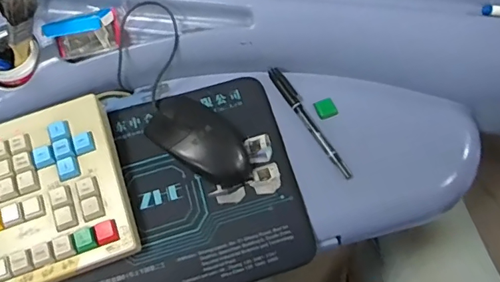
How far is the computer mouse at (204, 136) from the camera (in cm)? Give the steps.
Edge pixels: (154, 113), (250, 177)
Actual span ≈ 11.4 cm
Span in the image = √((250 - 154)² + (177 - 113)²) = 115 px
Focal length ≈ 470 px
Depth = focal length × actual span / span in the image = 470 × 11.4 / 115 = 46.6 cm
